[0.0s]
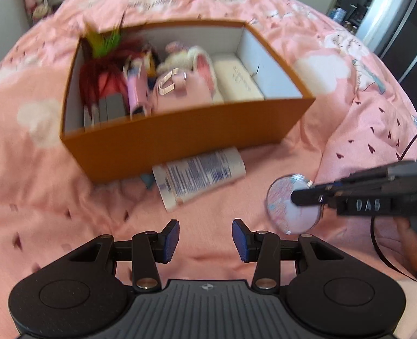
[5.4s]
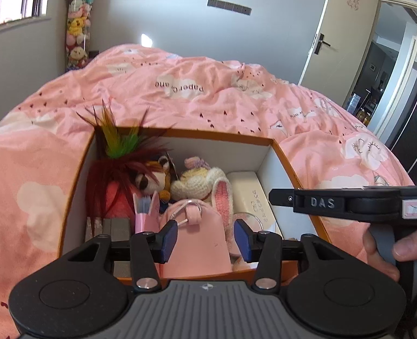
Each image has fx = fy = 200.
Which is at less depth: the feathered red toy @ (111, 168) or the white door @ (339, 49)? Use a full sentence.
Of the two, the feathered red toy @ (111, 168) and the white door @ (339, 49), the one nearest the camera is the feathered red toy.

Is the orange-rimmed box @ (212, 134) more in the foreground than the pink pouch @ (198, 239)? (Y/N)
N

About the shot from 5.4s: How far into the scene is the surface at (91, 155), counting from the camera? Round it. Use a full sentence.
From the lens, the surface at (91, 155) is about 25 centimeters away.

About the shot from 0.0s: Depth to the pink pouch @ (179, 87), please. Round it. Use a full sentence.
The pink pouch @ (179, 87) lies at roughly 26 centimeters from the camera.

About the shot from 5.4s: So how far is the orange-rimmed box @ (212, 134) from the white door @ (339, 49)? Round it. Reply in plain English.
Straight-line distance, the orange-rimmed box @ (212, 134) to the white door @ (339, 49): 242 centimeters.

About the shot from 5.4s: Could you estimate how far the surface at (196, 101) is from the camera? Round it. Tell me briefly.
The scene depth at the surface at (196, 101) is 63 centimeters.

